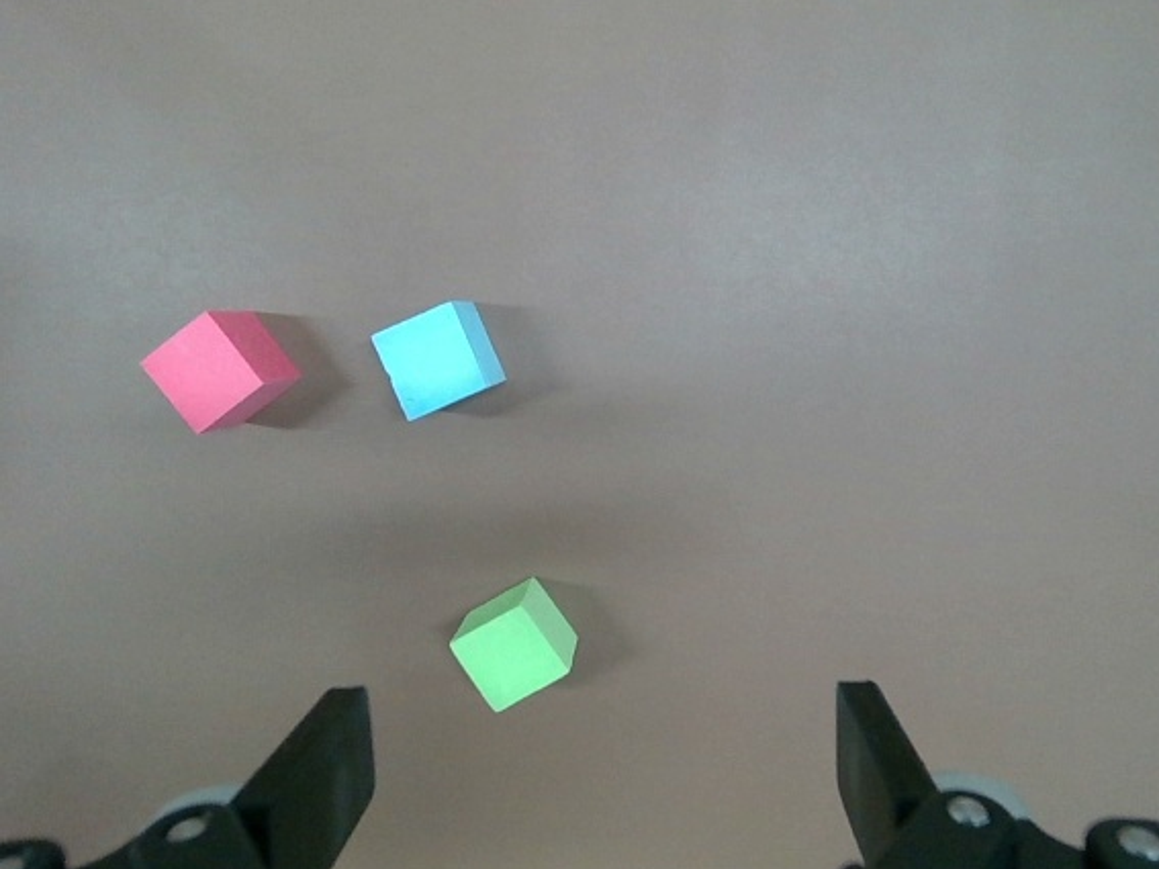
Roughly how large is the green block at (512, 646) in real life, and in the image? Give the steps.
Actual size ≈ 7.5 cm
Edges: (468, 676), (560, 615)
Apparent size = √((560 - 468)² + (676 - 615)²) = 110 px
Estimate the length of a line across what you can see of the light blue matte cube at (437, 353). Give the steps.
Actual size ≈ 6.0 cm
Edges: (420, 313), (457, 400)
Apparent size = √((457 - 420)² + (400 - 313)²) = 95 px
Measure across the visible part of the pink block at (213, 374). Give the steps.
Actual size ≈ 7.7 cm
Edges: (174, 405), (268, 333)
Apparent size = √((268 - 174)² + (405 - 333)²) = 118 px
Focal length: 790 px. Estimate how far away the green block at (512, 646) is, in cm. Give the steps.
Depth = focal length × actual size / apparent size = 790 × 7.5 / 110 = 53.9 cm
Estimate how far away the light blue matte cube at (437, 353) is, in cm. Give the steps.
Depth = focal length × actual size / apparent size = 790 × 6.0 / 95 = 49.9 cm
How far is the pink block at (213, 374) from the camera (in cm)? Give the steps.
Depth = focal length × actual size / apparent size = 790 × 7.7 / 118 = 51.6 cm
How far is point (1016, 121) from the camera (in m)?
0.54
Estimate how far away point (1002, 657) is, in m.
0.59
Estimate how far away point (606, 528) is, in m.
0.58
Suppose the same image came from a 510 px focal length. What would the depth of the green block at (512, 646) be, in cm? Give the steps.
Depth = focal length × actual size / apparent size = 510 × 7.5 / 110 = 34.8 cm
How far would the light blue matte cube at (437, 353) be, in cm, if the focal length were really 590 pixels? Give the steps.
Depth = focal length × actual size / apparent size = 590 × 6.0 / 95 = 37.3 cm
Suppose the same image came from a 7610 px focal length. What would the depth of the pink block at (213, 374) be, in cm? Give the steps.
Depth = focal length × actual size / apparent size = 7610 × 7.7 / 118 = 496.6 cm
